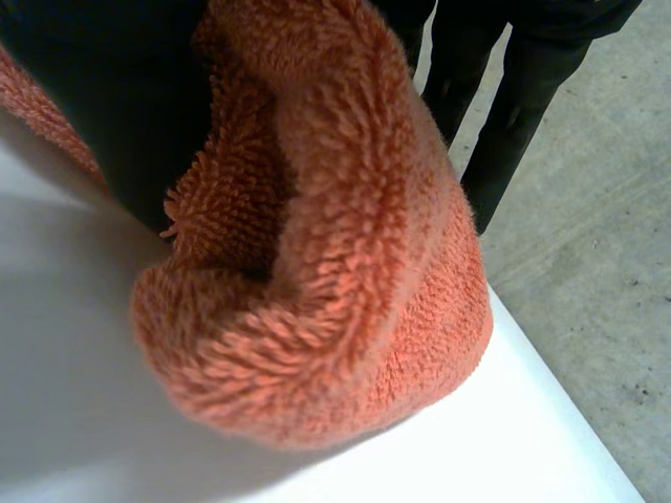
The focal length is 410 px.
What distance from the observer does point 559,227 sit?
0.59m

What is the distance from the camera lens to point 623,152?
560 millimetres

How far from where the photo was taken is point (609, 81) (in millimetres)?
582

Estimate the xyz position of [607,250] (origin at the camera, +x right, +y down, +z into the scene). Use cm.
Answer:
(37.2, 0.4, 55.2)

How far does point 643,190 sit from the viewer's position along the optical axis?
0.54m

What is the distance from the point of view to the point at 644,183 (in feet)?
1.77

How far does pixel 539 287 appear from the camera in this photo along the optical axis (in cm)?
59.2

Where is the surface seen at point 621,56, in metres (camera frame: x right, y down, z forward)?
(0.409, -0.272, 0.579)

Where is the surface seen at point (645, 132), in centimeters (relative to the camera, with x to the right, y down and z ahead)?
(42.1, -15.5, 54.9)

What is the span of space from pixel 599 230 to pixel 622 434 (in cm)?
26.3

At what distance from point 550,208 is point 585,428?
0.971 ft

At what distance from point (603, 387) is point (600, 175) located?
0.937ft

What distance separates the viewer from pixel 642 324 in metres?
0.52

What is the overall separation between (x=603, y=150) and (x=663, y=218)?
11.9cm

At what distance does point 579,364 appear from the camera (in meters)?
0.55

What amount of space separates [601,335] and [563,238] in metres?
0.14

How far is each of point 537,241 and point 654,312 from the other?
0.17 meters

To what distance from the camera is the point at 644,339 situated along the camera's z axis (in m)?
0.52
